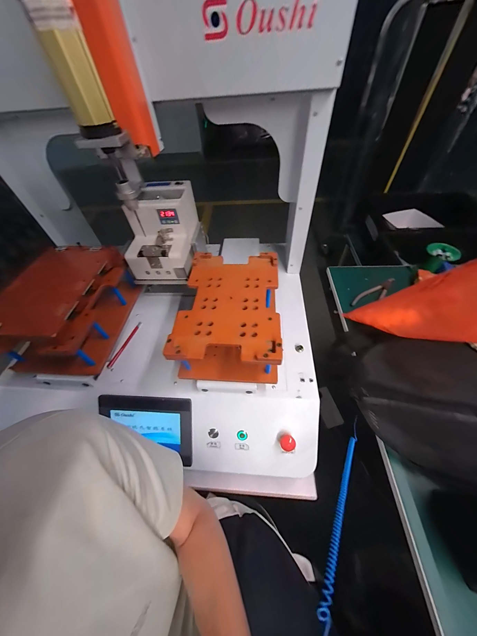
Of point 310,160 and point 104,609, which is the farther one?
point 310,160

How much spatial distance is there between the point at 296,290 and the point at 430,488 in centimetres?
46.5

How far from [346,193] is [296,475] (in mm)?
1795

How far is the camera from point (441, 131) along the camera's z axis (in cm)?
114.6

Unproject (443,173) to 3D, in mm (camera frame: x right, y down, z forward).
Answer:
(1174, -826, 1253)

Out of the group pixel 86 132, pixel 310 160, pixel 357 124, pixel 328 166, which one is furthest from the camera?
pixel 328 166

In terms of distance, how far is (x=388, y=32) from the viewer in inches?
36.84

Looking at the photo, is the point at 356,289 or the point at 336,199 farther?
the point at 336,199

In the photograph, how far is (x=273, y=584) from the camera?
0.383 meters

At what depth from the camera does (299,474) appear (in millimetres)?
447

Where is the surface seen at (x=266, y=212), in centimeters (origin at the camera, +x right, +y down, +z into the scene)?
(23.6, -89.5, 185.5)

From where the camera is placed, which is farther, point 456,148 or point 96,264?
point 456,148

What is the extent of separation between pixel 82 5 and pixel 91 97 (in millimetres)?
195

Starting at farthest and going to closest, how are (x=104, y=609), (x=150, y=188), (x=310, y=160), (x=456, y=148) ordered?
(x=456, y=148) > (x=150, y=188) > (x=310, y=160) > (x=104, y=609)

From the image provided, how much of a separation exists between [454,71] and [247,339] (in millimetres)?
1638

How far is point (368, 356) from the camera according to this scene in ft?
1.373

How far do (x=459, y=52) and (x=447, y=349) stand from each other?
1463 mm

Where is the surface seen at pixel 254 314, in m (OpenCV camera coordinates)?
(0.029, -0.006, 0.407)

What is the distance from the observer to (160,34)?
0.308m

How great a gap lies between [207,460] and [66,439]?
0.343 m

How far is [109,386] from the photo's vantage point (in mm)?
478

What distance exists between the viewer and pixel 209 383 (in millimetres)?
436

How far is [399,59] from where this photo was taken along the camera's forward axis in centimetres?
105.4
